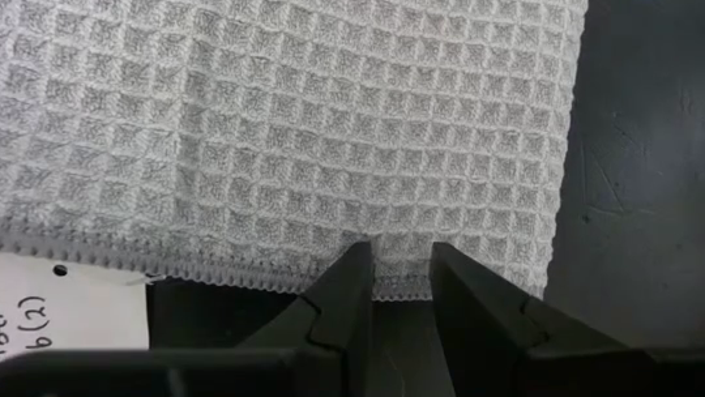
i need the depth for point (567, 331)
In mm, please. 62 mm
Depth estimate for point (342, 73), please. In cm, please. 10.5 cm
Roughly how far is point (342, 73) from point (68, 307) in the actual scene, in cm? 8.2 cm
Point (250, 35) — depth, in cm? 9.9 cm
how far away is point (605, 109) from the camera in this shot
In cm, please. 12.4 cm
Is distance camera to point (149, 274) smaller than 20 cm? yes
